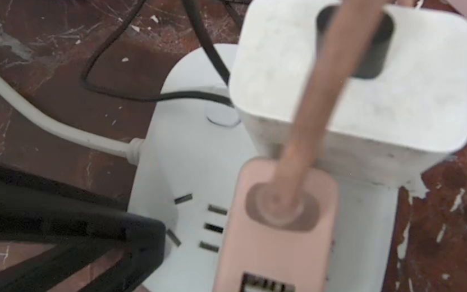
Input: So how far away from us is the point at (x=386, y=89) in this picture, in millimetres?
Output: Roughly 82mm.
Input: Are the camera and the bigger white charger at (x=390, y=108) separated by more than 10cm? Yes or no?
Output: no
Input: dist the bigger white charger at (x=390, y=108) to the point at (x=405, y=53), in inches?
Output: Straight line: 0.5in.
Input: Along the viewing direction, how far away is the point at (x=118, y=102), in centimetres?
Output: 19.5cm.
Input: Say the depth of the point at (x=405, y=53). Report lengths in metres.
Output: About 0.082m.
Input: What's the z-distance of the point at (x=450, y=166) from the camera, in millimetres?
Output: 159mm from the camera.
